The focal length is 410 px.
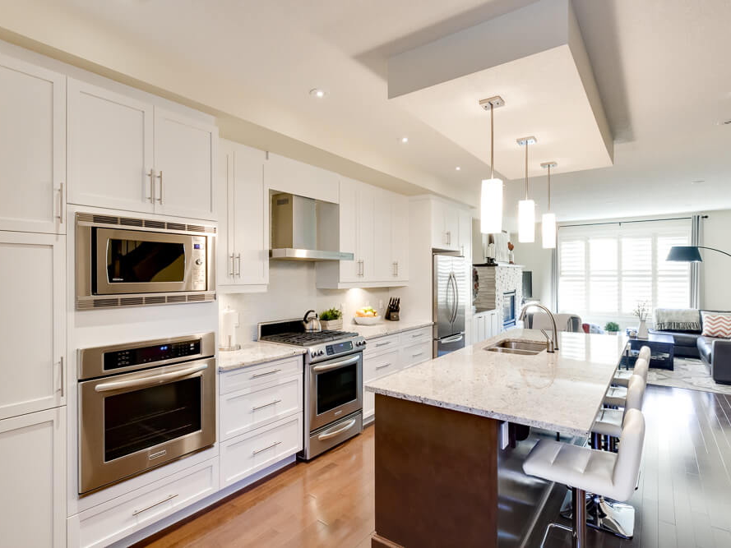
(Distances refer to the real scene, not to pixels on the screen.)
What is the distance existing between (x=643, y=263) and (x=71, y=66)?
31.2 ft

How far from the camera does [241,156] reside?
295cm

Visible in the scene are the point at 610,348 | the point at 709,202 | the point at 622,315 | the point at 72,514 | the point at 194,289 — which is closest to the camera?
the point at 72,514

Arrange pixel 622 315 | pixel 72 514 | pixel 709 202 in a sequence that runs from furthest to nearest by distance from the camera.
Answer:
pixel 622 315, pixel 709 202, pixel 72 514

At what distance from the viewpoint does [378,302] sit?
5.04 metres

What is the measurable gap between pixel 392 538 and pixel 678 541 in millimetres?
1562

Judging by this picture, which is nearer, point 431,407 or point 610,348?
point 431,407

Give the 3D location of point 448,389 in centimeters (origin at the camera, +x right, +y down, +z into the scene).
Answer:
(40, 55, 198)

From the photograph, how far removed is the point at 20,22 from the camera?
165cm

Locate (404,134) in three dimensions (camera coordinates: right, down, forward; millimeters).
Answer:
(311, -1138, 3359)

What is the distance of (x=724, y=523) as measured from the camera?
7.91 feet

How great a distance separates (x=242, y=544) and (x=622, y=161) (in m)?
4.66

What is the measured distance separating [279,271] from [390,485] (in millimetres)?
2168

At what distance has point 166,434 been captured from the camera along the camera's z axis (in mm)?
2197

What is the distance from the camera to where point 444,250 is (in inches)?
208

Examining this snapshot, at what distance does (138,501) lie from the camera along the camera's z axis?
6.87 feet

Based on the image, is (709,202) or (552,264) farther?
(552,264)

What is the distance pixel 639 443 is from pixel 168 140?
2.61 meters

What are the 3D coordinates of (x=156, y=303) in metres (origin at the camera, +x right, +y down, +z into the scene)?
(-1.11, 0.16, 2.16)

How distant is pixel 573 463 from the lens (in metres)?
1.82

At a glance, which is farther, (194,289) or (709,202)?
(709,202)

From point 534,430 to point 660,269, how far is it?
7.08 m

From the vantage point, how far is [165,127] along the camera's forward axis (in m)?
2.22
